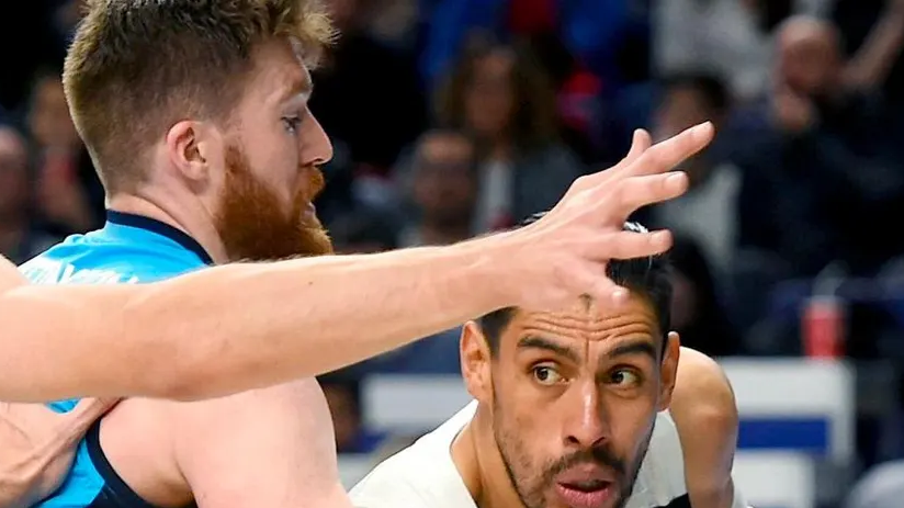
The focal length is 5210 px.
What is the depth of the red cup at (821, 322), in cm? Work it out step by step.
Edges: (824, 294), (824, 359)
True span: about 23.2 cm
Apparent span = 359 - 294 = 65 px
Depth = focal length * true span / apparent span = 5210 * 23.2 / 65 = 1859.6 cm
